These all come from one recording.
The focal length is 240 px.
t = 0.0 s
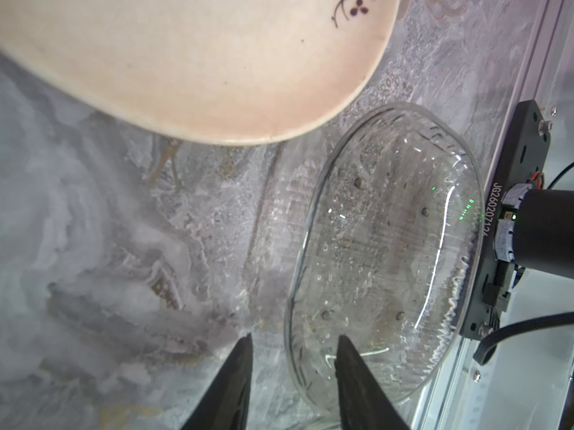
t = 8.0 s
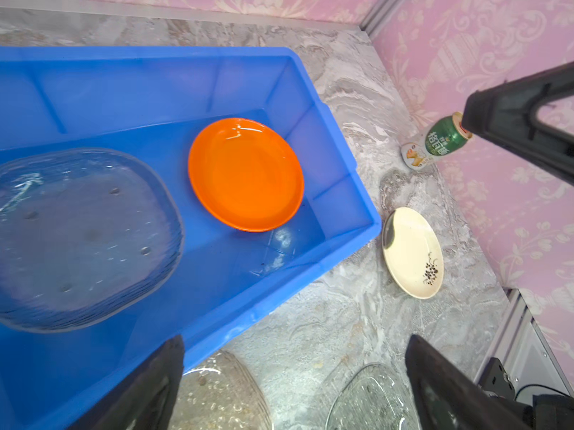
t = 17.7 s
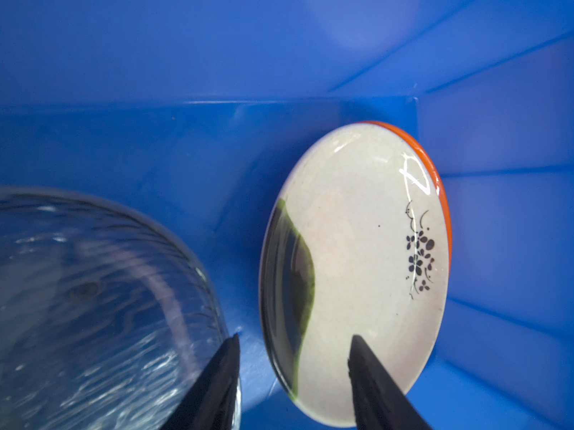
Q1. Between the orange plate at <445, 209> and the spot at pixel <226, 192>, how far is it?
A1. 15.6 centimetres.

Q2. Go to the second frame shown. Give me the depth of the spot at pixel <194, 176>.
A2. 27.9 centimetres.

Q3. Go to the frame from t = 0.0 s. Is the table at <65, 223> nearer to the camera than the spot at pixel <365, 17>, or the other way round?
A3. The table at <65, 223>.

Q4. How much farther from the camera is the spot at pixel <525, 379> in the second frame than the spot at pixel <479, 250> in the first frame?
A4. 28.8 centimetres.

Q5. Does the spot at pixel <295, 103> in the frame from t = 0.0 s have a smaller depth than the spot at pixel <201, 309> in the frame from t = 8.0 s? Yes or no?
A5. Yes.

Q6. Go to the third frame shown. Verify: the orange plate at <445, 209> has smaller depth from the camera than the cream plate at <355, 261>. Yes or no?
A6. No.

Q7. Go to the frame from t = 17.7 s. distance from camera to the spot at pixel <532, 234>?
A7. 14.1 centimetres.

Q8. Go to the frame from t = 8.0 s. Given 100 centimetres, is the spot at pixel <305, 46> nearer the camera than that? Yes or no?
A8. Yes.

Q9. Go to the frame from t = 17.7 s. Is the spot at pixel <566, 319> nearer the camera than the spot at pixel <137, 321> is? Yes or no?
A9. No.

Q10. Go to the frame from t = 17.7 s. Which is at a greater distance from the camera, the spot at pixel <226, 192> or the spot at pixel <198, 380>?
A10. The spot at pixel <226, 192>.

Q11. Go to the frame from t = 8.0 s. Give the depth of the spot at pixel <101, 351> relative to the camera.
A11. 22.0 centimetres.

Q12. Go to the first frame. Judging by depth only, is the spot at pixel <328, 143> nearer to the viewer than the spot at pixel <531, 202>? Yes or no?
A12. Yes.

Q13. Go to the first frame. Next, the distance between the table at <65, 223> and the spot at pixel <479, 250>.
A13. 25.6 centimetres.

